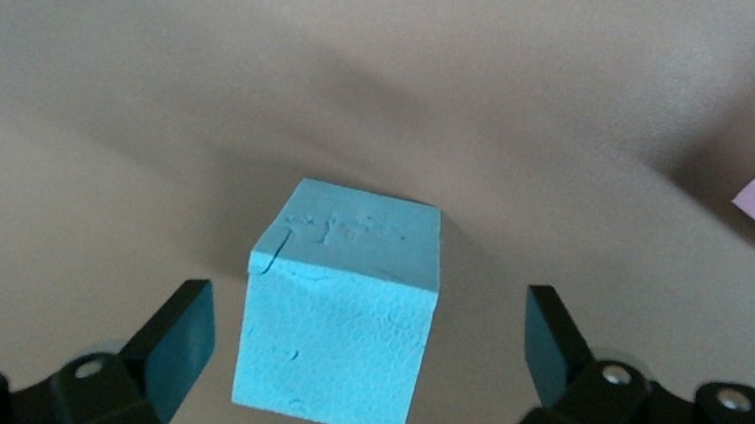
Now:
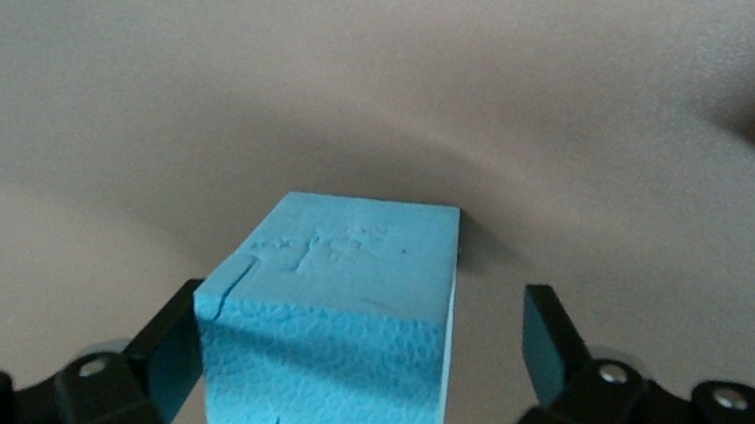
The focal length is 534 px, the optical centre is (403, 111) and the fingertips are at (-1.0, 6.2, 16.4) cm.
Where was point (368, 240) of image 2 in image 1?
[374, 226]
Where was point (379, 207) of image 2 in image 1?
[378, 200]
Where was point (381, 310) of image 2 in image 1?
[394, 279]
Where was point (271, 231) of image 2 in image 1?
[296, 209]
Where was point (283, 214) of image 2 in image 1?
[303, 197]
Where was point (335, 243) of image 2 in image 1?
[349, 225]
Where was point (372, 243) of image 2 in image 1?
[377, 228]
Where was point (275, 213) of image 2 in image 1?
[296, 195]
